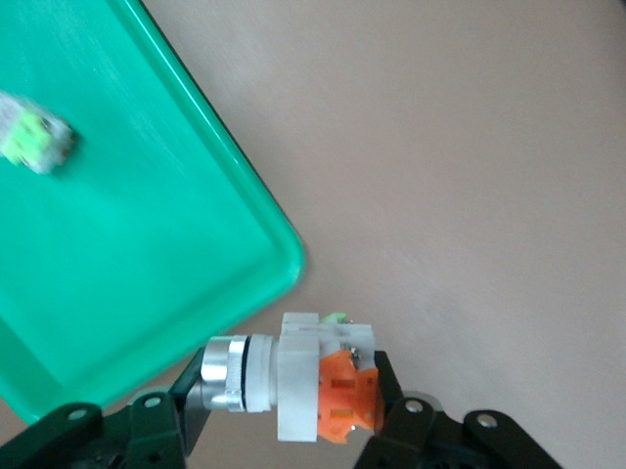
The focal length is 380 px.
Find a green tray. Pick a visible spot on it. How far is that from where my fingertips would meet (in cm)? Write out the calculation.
Where the fingertips would meet: at (292, 381), depth ≈ 16.4 cm
Green tray: at (153, 241), depth ≈ 29.1 cm
Ahead = object depth - fingertip depth = 29.1 - 16.4 = 12.7 cm
Right of the fingertips ≈ -11.5 cm
Down from the fingertips ≈ -6.0 cm
Distance = √(ahead² + right² + down²) = √(12.7² + (-11.5)² + (-6.0)²) = 18.2 cm
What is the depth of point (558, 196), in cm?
29.7
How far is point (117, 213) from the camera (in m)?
0.287
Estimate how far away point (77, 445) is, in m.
0.097
